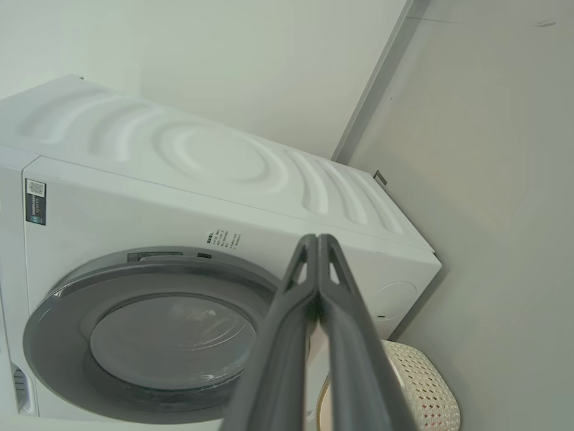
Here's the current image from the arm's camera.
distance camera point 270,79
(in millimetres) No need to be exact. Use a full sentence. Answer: In camera coordinates, point 270,79 has a depth of 864 millimetres.
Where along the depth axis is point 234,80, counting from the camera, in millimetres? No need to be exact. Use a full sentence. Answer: Measured from the camera, point 234,80 is 857 millimetres away.
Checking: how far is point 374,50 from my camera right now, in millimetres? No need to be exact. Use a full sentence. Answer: Looking through the camera, point 374,50 is about 847 millimetres away.
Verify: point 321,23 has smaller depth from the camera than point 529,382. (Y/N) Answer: N
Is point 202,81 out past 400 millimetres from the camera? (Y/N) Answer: Y
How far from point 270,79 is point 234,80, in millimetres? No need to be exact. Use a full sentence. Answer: Going straight from point 234,80 to point 270,79 covers 95 millimetres.
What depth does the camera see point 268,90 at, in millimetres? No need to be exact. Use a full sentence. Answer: From where the picture was taken, point 268,90 is about 878 millimetres away.
